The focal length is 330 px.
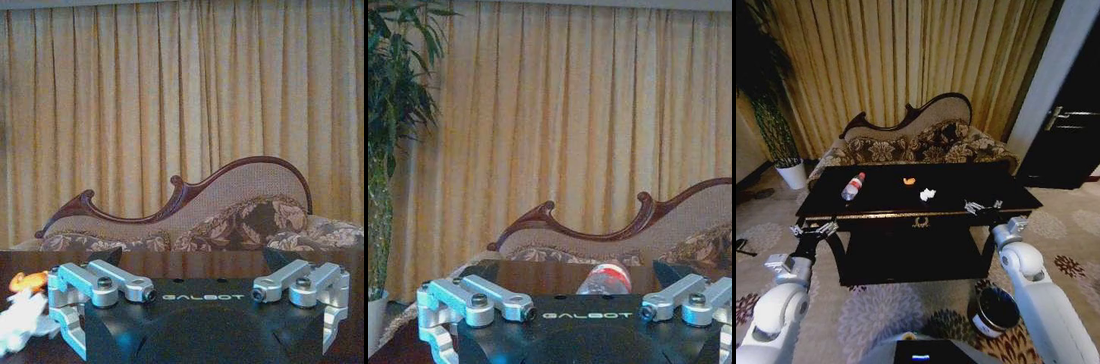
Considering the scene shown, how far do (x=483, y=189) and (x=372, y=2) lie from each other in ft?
4.397

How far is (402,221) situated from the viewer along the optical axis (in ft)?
8.083

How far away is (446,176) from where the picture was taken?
249.0 centimetres

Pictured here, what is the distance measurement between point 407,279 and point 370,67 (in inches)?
59.63

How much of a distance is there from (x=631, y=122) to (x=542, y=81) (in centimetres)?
73.8

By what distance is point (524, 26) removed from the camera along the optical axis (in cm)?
249.3

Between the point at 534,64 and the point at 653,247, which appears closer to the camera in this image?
the point at 653,247

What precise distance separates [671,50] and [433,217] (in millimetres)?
2200

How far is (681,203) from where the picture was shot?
6.233ft

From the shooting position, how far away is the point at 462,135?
8.174 feet

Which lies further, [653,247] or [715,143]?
[715,143]

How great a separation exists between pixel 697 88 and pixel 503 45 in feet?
4.961

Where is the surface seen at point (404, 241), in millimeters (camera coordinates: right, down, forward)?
(-1092, 451, 2458)

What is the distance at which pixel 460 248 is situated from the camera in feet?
8.154

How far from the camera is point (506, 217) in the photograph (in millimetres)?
2470

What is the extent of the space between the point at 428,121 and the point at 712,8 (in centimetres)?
227.6

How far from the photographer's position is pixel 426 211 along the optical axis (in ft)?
8.132

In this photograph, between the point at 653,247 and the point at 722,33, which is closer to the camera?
the point at 653,247

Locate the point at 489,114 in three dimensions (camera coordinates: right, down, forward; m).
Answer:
(-0.456, -0.507, 2.487)

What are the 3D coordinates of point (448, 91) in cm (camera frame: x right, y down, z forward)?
(-76.2, -68.3, 249.9)

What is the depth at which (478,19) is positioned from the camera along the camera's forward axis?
2.506 meters
